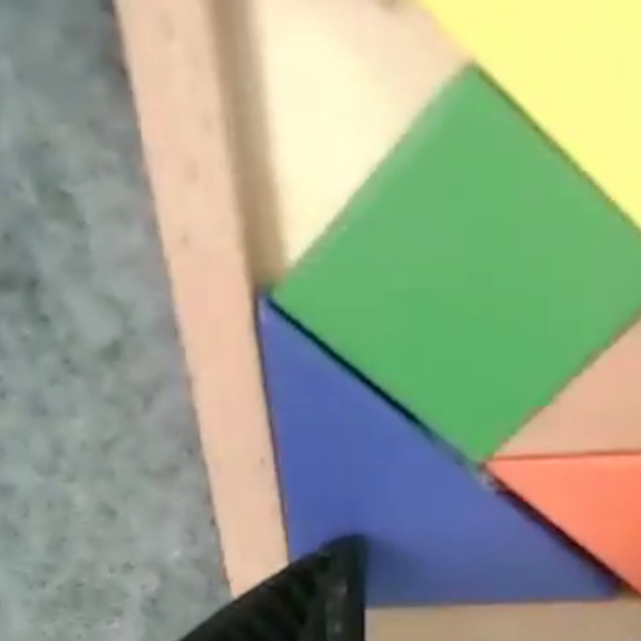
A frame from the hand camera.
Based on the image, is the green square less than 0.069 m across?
Yes
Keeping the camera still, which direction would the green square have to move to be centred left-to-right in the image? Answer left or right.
Left
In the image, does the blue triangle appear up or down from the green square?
Down
